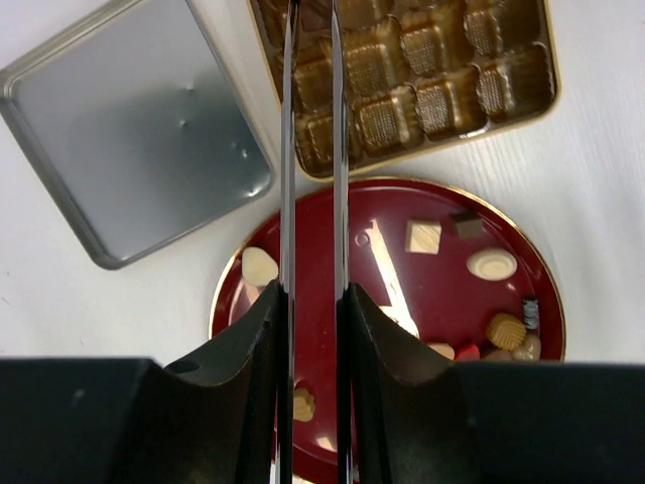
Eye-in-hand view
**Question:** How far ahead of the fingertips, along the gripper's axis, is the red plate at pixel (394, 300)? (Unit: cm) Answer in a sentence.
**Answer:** Along the gripper's pointing direction, the red plate at pixel (394, 300) lies ahead of the fingertips by 10.2 centimetres.

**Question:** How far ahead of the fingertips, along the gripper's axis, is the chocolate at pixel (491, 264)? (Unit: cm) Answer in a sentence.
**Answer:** Along the gripper's pointing direction, the chocolate at pixel (491, 264) lies ahead of the fingertips by 11.1 centimetres.

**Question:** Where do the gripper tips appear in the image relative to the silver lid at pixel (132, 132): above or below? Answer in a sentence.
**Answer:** The gripper tips appear below the silver lid at pixel (132, 132) in the image.

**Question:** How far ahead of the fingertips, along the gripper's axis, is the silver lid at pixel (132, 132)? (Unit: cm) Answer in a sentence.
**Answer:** Along the gripper's pointing direction, the silver lid at pixel (132, 132) lies ahead of the fingertips by 20.6 centimetres.

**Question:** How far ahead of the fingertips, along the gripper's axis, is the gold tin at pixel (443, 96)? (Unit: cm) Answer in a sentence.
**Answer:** Along the gripper's pointing direction, the gold tin at pixel (443, 96) lies ahead of the fingertips by 19.5 centimetres.

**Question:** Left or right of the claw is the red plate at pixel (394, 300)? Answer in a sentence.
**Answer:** From the hand's current position, the red plate at pixel (394, 300) is to the right.

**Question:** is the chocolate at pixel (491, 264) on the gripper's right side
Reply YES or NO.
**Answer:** YES.

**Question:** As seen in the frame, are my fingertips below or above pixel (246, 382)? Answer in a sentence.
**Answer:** The fingertips appear above pixel (246, 382) in the frame.

